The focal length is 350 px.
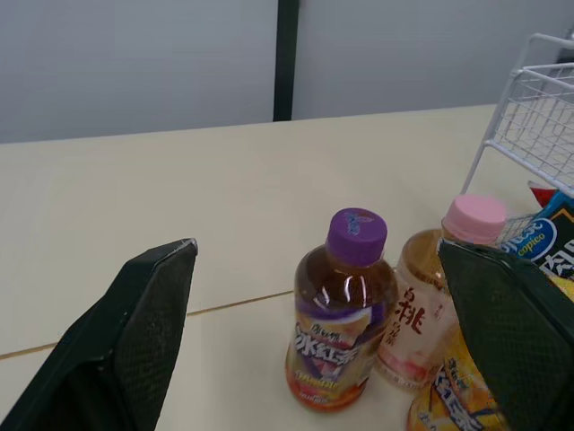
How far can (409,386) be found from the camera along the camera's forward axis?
0.256m

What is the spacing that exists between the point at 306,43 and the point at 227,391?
0.677 metres

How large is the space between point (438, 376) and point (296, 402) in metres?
0.104

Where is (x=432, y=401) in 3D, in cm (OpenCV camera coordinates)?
(8.4, 10.9, 20.5)

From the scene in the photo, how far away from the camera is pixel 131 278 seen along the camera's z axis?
0.071 meters

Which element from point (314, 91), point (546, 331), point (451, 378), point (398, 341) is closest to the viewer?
point (546, 331)

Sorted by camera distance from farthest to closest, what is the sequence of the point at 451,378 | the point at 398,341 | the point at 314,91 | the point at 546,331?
the point at 314,91 → the point at 398,341 → the point at 451,378 → the point at 546,331

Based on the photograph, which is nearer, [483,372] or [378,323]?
[483,372]

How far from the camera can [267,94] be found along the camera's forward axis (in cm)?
74.3

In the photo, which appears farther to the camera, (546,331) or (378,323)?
(378,323)

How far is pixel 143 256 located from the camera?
3.22 inches

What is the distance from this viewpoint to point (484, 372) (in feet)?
0.260

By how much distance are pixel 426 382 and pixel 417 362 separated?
2.2 cm

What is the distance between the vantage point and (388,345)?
9.83 inches

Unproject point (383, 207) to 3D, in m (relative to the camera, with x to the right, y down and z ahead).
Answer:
(0.121, -0.011, 0.450)

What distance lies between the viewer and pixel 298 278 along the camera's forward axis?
20.3 centimetres

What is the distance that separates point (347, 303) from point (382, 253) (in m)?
0.031

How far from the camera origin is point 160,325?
0.073 metres

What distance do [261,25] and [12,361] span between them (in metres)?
0.636

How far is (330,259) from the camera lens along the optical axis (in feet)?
0.618

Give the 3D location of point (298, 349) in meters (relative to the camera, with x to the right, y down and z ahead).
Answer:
(0.006, 0.083, 0.218)

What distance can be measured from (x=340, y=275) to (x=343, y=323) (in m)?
0.025

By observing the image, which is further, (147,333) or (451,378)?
(451,378)
